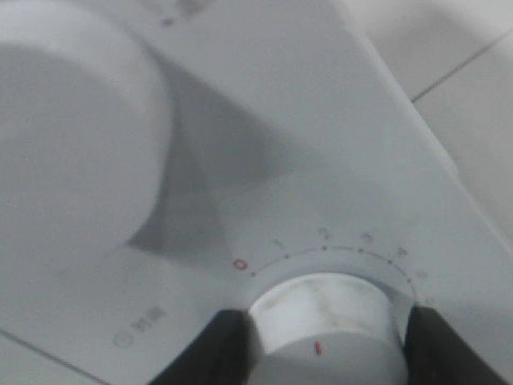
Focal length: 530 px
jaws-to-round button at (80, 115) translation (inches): 1.3 left, 2.3 up, 1.2 back
